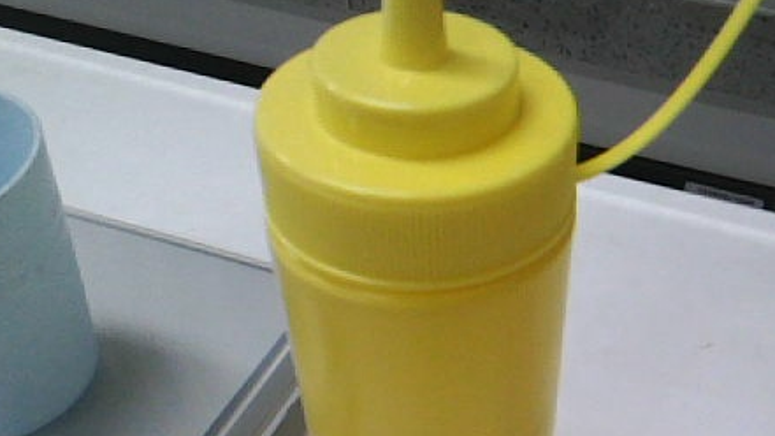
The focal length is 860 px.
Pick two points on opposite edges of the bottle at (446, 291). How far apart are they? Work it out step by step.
Actual span ≈ 5.4 cm
Edge pixels: (283, 291), (564, 291)
Apparent span = 564 - 283 = 281 px
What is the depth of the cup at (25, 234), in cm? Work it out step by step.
Actual span ≈ 9.3 cm
Edge pixels: (25, 106), (25, 433)
Apparent span = 433 - 106 = 327 px
Depth = focal length × actual span / apparent span = 860 × 9.3 / 327 = 24.5 cm
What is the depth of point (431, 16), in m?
0.144
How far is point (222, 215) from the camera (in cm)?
39.7
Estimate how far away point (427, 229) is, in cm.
14.2
